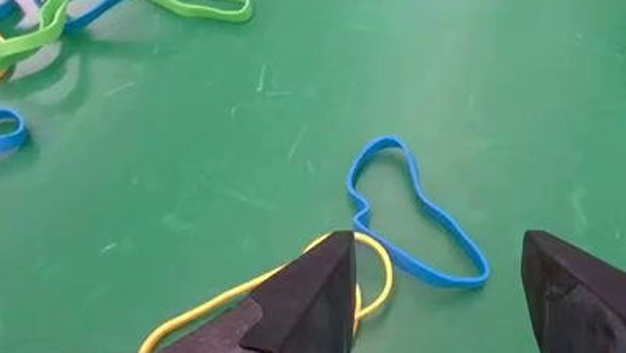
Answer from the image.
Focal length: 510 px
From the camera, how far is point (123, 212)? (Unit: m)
0.20
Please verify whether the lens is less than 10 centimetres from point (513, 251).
no
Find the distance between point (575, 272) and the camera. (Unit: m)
0.08
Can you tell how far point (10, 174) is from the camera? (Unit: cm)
22
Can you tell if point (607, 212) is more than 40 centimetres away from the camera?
no
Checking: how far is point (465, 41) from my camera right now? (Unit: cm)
25
